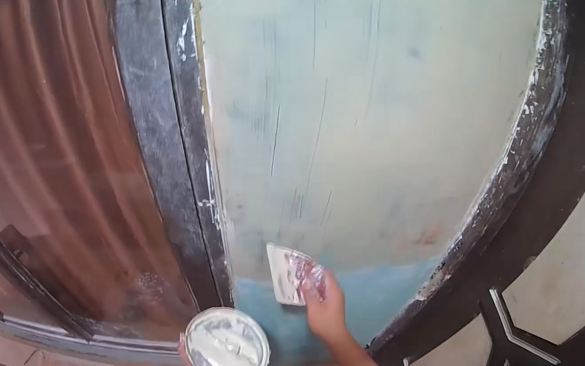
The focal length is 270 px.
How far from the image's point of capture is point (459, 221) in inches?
22.38

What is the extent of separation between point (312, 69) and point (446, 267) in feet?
2.042

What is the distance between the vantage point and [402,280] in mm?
717

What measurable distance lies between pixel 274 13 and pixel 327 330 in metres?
0.449

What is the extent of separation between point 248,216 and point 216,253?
0.122 meters

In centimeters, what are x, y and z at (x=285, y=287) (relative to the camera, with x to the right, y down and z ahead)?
(-0.9, 18.9, 46.9)

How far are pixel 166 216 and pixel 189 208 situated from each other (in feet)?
0.173

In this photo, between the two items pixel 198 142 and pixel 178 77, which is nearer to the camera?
pixel 178 77

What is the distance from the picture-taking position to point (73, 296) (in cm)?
107.1

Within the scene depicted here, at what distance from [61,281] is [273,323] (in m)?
1.138

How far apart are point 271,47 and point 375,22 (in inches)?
5.38

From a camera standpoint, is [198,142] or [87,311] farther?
[87,311]

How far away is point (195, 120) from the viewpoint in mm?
344

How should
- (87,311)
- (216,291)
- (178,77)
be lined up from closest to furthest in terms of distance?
(178,77), (216,291), (87,311)

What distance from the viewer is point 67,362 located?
3.253ft

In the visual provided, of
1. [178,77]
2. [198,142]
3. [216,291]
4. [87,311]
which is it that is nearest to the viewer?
[178,77]

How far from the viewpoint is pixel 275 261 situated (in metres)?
0.463

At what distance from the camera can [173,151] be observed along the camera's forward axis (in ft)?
1.235

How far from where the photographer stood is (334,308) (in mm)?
401

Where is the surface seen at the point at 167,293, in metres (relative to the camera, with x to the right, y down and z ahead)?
(-0.704, 0.624, 1.344)

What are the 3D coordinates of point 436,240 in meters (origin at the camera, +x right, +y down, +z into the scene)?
(0.357, 0.127, 0.591)

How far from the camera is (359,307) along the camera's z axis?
0.841m
